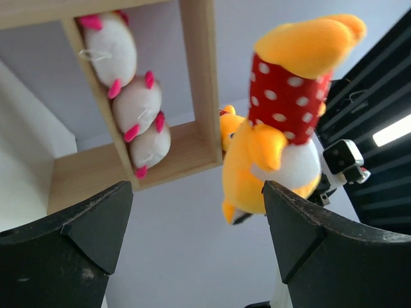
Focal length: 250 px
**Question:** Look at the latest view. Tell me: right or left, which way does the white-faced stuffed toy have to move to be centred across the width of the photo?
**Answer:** right

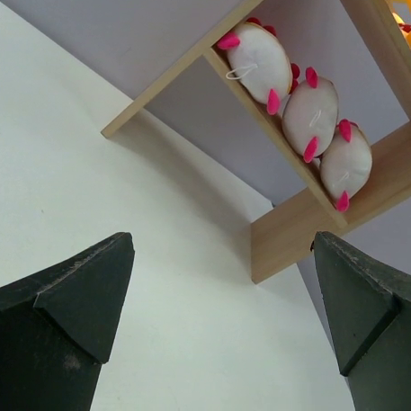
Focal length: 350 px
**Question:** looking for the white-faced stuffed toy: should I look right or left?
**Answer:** right

